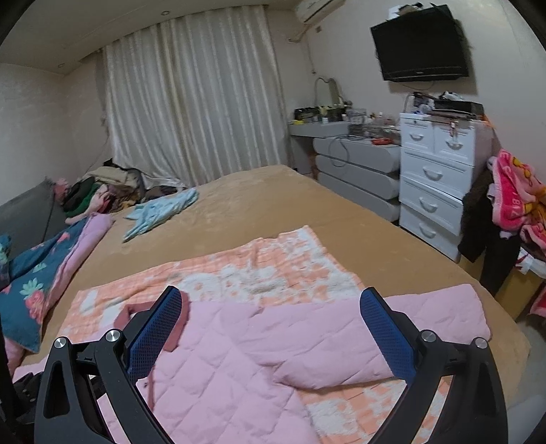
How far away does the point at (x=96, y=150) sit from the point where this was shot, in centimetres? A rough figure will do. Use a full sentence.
Along the camera's viewing axis, the point at (x=96, y=150) is 207 centimetres out.
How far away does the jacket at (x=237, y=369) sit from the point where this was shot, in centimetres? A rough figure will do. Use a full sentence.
Along the camera's viewing axis, the jacket at (x=237, y=369) is 31 centimetres out.
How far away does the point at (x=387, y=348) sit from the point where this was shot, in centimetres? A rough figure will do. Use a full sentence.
Along the camera's viewing axis, the point at (x=387, y=348) is 7 centimetres out.
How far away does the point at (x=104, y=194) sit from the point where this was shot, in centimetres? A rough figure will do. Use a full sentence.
Along the camera's viewing axis, the point at (x=104, y=194) is 166 centimetres out.
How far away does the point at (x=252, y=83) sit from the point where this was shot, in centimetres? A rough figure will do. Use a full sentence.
Along the camera's viewing axis, the point at (x=252, y=83) is 235 centimetres out.
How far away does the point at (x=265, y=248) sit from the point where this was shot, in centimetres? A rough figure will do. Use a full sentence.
Along the camera's viewing axis, the point at (x=265, y=248) is 68 centimetres out.
